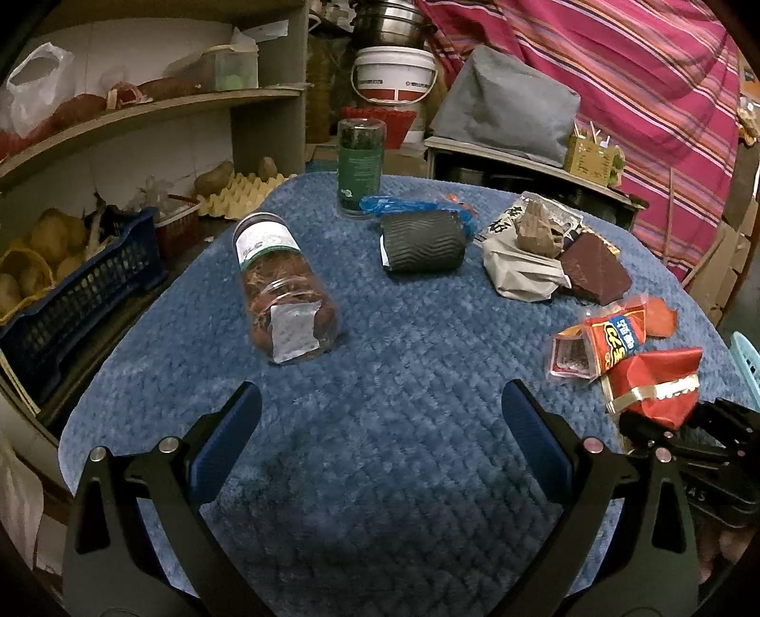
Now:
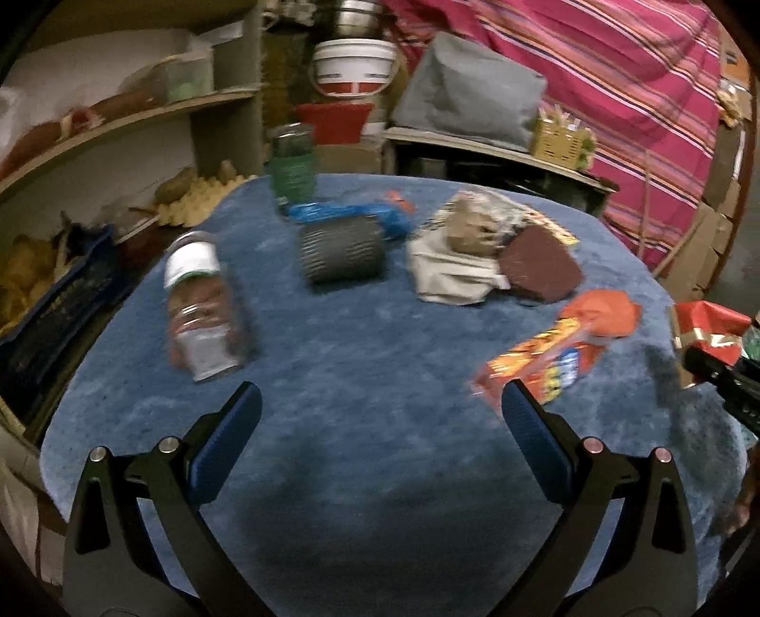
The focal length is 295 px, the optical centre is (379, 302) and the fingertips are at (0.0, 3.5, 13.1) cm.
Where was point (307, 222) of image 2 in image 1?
[384, 214]
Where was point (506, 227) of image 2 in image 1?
[567, 232]
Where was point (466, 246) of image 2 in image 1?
[538, 246]
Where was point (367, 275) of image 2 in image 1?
[443, 268]
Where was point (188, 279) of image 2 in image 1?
[269, 254]
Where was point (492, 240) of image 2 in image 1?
[559, 242]
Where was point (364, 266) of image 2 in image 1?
[443, 259]
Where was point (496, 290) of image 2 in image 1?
[561, 289]
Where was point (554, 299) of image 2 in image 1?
[607, 302]
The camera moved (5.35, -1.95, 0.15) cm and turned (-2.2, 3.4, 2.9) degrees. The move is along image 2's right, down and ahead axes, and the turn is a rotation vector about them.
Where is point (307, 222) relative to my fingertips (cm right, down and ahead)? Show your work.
In image 1: (384, 214)
Lens distortion: small
Corrected for the turn = (384, 214) rotated by (2.2, -3.4, -2.9) degrees = (362, 202)
Shift in x = 362 - 307 = 55 px
Pixels from centre = 362 - 379 = -17 px
Depth = (focal length × move right - pixels from centre × move ahead) / shift = (295 × 5.35 - (-17) × 0.15) / 55 = (1578.25 - (-2.55)) / 55 = 1580.8 / 55 = 28.7 cm
Right of the camera ≈ -7.4 cm
Down from the camera ≈ -8.1 cm
From the fingertips = (right, down, depth) - fingertips = (-7.4, -8.1, 28.7) - (0.0, 3.5, 13.1) = (-7.4, -11.6, 15.6) cm
If I closed now, would that point be between the fingertips? no
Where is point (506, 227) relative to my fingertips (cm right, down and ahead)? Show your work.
In image 1: (567, 232)
Lens distortion: too large to triangulate
Depth by eye ≈ 27.5 cm
Right of the camera ≈ 12.9 cm
Down from the camera ≈ -7.7 cm
From the fingertips = (right, down, depth) - fingertips = (12.9, -7.7, 27.5) - (0.0, 3.5, 13.1) = (12.9, -11.2, 14.4) cm
If I closed now, would that point be between the fingertips? no
